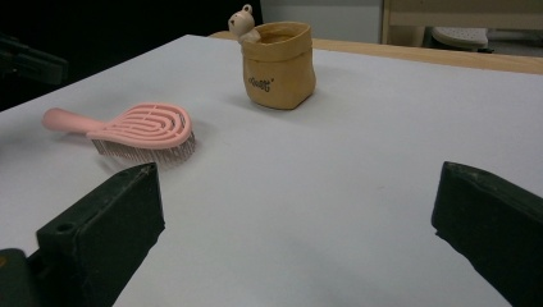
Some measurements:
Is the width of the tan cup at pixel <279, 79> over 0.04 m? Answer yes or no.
yes
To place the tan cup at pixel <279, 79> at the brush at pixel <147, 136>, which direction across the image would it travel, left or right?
left
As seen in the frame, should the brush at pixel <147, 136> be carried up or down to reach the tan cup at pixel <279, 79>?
up
